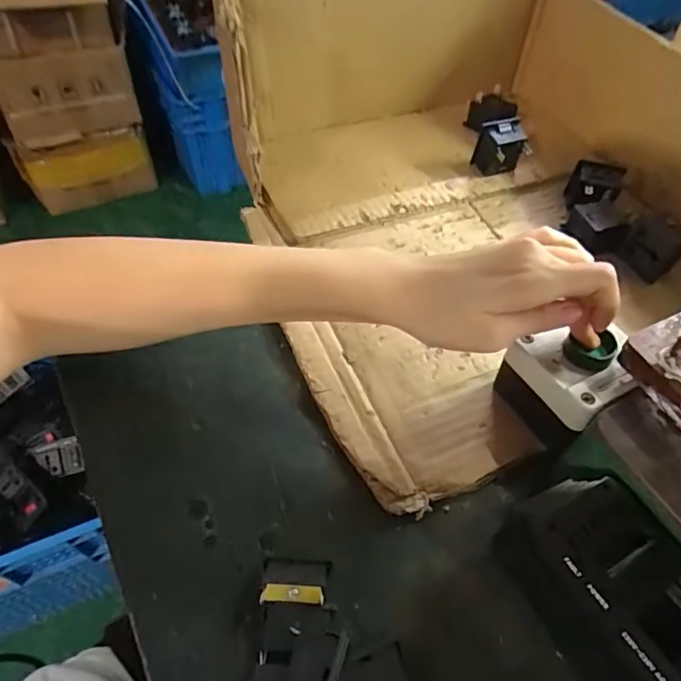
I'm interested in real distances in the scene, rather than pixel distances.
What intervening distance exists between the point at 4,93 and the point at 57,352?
1.122 metres

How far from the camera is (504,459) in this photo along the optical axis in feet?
1.047

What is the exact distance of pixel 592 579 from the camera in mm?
225

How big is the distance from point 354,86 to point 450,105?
12.9 centimetres

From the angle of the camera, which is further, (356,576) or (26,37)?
(26,37)

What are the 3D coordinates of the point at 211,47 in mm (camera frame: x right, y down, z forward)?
(-269, -628, 1200)

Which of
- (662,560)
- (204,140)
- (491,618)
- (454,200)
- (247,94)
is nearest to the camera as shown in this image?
(662,560)

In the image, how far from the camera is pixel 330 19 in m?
0.463

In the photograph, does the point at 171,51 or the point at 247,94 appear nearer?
the point at 247,94

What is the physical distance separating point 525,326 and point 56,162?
138.4 cm

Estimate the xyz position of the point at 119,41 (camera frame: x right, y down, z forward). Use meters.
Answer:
(-0.459, -0.630, 1.193)

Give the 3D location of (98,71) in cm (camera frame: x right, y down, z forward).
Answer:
(-52.2, -58.8, 124.1)

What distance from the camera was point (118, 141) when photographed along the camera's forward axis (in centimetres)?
137.6

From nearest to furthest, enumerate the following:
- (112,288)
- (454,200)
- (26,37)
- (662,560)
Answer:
1. (662,560)
2. (112,288)
3. (454,200)
4. (26,37)

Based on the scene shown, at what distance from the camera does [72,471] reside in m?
0.824

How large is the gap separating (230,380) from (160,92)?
1140 millimetres

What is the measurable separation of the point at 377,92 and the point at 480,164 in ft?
0.445

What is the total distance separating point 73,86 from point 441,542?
1284 mm

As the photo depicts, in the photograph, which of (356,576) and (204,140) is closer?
(356,576)

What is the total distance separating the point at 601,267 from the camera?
0.847ft

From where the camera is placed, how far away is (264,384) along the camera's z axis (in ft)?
1.137

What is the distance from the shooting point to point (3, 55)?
1118 millimetres

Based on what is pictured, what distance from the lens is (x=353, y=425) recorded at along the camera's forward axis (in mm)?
330
